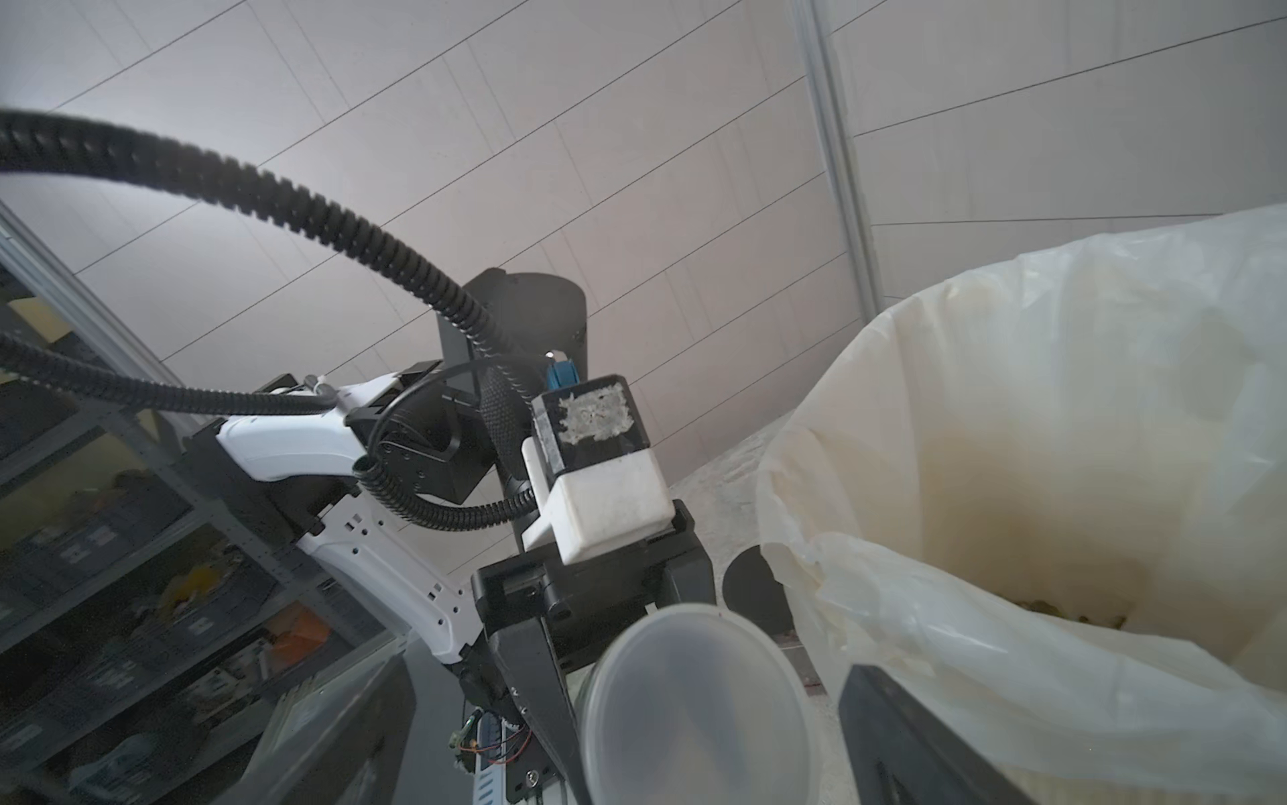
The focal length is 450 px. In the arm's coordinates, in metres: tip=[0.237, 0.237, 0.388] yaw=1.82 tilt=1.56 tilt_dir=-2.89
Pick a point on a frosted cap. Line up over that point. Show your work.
Frosted cap: pixel (696, 703)
Where the gripper would land: (652, 723)
Error right in the picture ~ 0.009 m
Error up in the picture ~ 0.005 m
Picture right, in the arm's axes = (cos(yaw), sin(yaw)) = (cos(1.82), sin(1.82)) = (-0.247, 0.969)
Picture up, in the arm's axes = (-sin(yaw), cos(yaw)) = (-0.969, -0.247)
Move = error right * picture right + error up * picture up = 0.009 * (-0.247, 0.969) + 0.005 * (-0.969, -0.247) = (-0.007, 0.007) m
Target = tip + move = (0.237, 0.237) + (-0.007, 0.007) = (0.230, 0.244) m
Distance to move = sqrt((-0.007)**2 + 0.007**2) = 0.010 m
Lined up before moving (within 0.02 m)? 0.010 < 0.02, so yes
